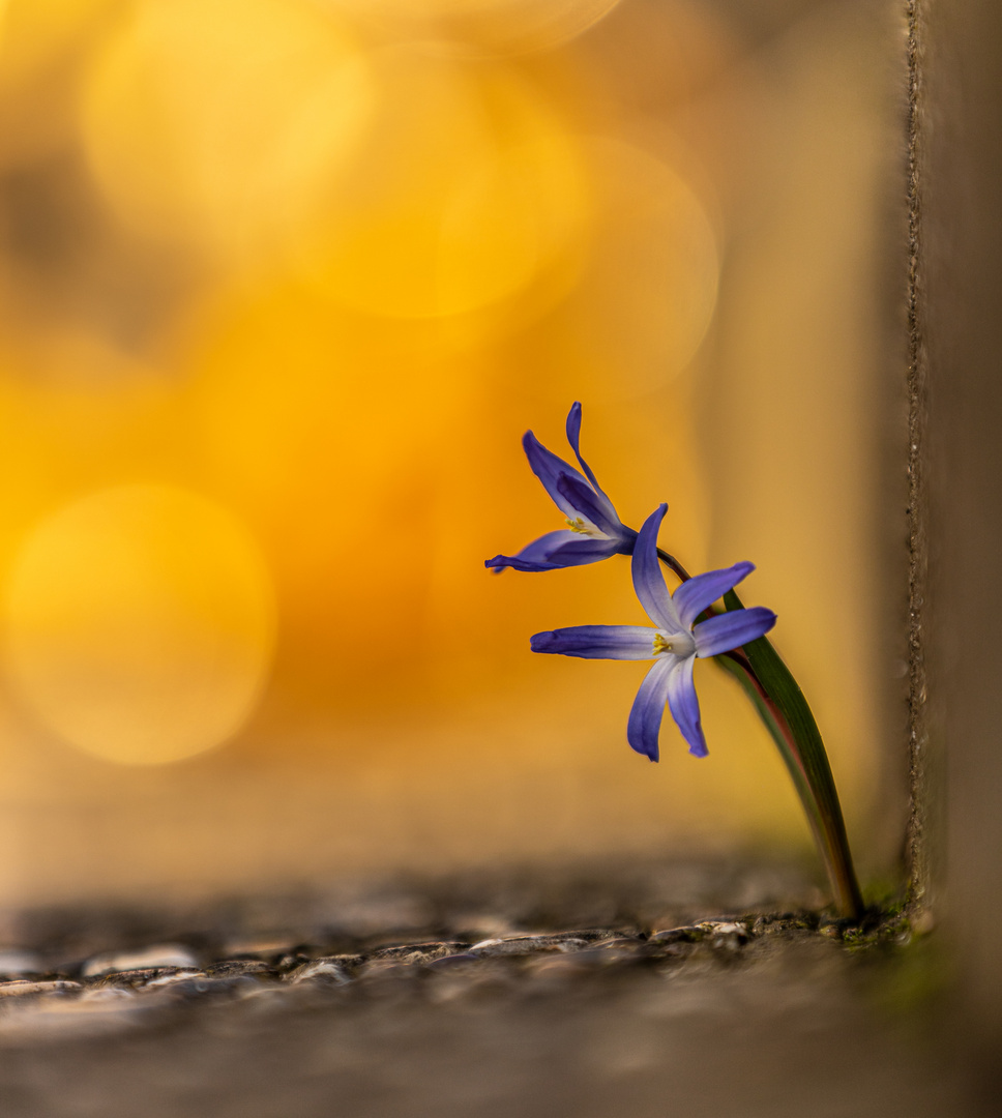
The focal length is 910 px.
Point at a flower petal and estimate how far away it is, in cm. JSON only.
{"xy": [597, 642], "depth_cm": 10.5}
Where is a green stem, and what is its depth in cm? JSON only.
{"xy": [795, 749], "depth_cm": 11.8}
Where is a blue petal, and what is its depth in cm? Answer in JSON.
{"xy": [653, 575], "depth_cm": 10.2}
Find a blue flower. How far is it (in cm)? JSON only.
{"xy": [667, 641], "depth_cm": 10.4}
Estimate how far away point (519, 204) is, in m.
0.142
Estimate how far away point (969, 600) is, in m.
0.131
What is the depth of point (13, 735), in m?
0.137
